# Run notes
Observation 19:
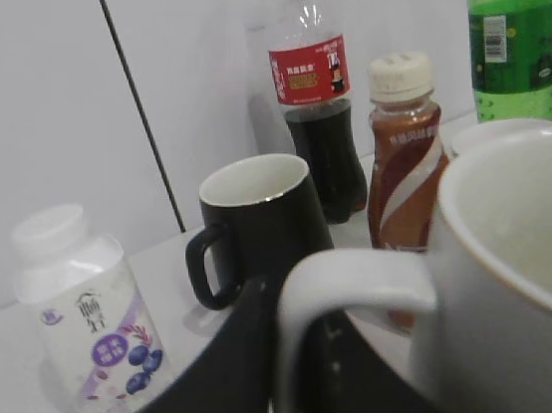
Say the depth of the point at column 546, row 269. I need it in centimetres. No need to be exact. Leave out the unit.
12
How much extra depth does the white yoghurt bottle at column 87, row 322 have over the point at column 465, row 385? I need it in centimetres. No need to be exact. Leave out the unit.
18
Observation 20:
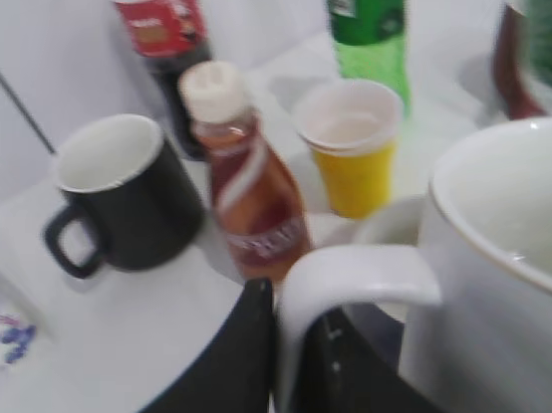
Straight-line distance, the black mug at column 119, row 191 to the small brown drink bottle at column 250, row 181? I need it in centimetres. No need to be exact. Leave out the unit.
10
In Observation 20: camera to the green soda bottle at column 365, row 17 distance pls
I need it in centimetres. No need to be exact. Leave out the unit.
34
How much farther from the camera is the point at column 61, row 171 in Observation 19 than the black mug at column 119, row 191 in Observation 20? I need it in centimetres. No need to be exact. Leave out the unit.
9
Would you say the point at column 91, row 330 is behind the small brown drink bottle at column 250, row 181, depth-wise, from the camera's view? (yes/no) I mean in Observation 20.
yes
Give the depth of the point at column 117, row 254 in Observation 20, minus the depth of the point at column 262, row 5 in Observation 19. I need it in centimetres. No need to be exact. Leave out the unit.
-8
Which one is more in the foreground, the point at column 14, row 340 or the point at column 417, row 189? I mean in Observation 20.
point at column 14, row 340
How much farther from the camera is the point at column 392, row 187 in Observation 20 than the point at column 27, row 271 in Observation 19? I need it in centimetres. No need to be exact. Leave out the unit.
13
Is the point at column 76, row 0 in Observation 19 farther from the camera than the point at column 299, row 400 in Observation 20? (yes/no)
yes
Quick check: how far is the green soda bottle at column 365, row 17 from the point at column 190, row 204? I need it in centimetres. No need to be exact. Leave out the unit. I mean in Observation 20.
19
